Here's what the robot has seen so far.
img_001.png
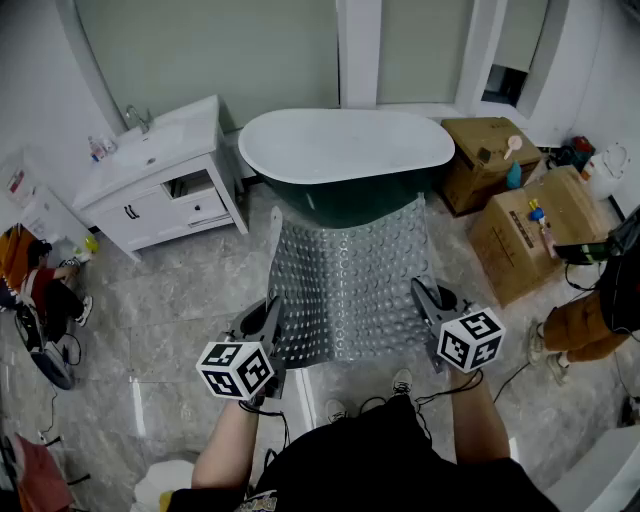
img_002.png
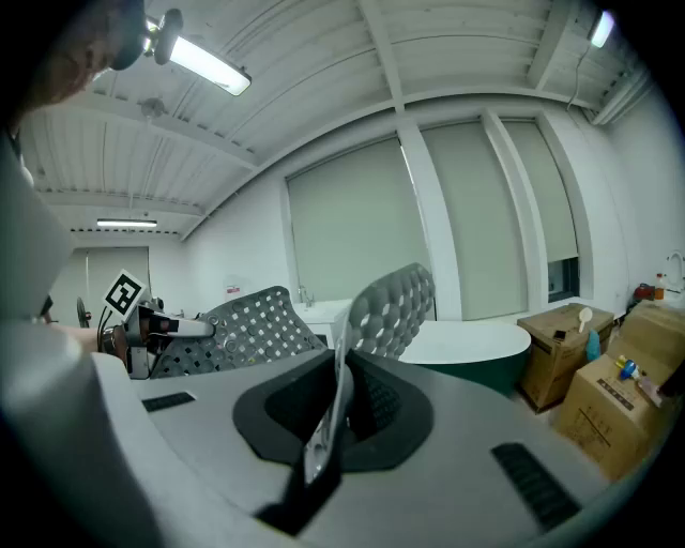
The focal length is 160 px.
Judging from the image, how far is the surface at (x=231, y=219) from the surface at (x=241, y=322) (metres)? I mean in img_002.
They're about 3.02 metres apart.
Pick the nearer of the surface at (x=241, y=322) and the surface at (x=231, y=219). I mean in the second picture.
The surface at (x=241, y=322) is nearer the lens.
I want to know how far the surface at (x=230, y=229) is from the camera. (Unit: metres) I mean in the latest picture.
Depth: 2.53 metres.
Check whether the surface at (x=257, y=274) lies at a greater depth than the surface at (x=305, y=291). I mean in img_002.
yes
